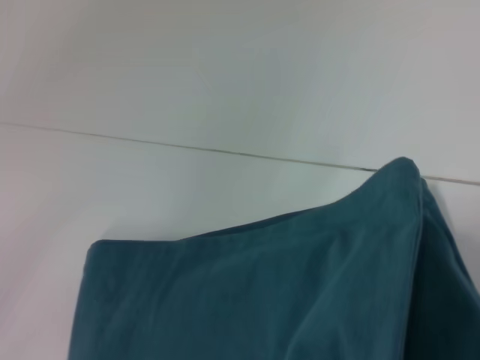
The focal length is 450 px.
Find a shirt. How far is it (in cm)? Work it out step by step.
Location: (262, 292)
Opposite edges: (86, 258), (460, 258)
Span in pixels = 460 − 86 = 374 px
Actual span ≈ 28.0 cm
Depth = focal length × actual span / span in pixels = 450 × 28.0 / 374 = 33.7 cm
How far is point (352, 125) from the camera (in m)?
0.389
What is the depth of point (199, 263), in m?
0.346
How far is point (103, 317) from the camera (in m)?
0.340
